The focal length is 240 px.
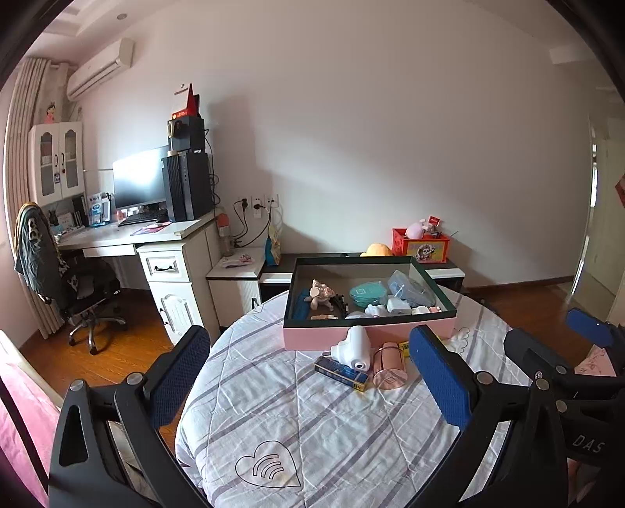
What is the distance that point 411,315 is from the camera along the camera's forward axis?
33.2 cm

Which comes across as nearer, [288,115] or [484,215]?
[288,115]

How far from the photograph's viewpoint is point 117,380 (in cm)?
94.2

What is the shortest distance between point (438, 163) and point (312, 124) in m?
0.847

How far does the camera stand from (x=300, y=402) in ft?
0.861

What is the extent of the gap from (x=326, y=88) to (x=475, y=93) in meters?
1.113

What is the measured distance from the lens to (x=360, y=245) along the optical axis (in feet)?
5.050

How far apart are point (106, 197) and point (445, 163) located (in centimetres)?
258.5

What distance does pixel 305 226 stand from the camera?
150.8 centimetres

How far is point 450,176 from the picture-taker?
1.347 meters

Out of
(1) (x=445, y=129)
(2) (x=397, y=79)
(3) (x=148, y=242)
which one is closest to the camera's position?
(3) (x=148, y=242)

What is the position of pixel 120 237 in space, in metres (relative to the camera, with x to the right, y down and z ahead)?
(-1.030, -0.112, 1.034)

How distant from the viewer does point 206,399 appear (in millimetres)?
257

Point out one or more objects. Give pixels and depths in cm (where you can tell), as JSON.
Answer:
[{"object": "pink bottle", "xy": [389, 364], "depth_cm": 27.2}, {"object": "striped white quilted cloth", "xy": [313, 422], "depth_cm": 23.4}, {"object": "office chair", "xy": [78, 289]}, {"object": "blue flat box", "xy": [341, 372], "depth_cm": 29.5}]

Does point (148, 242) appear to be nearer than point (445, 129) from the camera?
Yes

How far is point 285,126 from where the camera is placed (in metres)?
1.290

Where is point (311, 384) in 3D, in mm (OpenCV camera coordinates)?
(6, 169, 291)

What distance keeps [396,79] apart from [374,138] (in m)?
0.468
